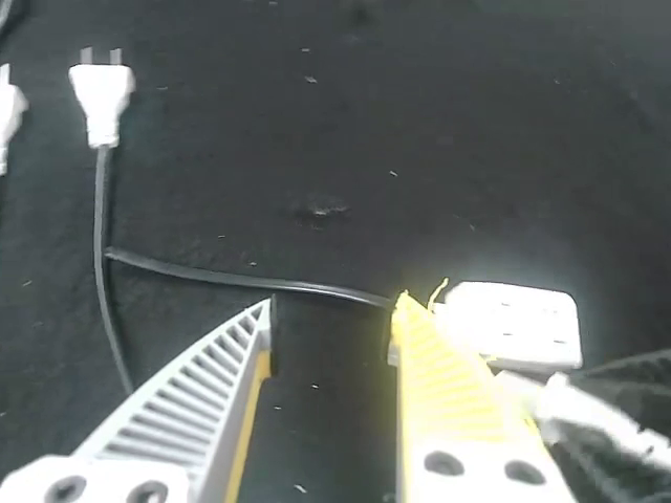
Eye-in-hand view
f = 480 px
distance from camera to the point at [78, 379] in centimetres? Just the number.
17.2

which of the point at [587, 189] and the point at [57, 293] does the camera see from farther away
point at [587, 189]

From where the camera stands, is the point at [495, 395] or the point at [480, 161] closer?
point at [495, 395]

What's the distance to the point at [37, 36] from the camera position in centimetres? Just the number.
24.3

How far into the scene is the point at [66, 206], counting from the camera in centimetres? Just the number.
20.2

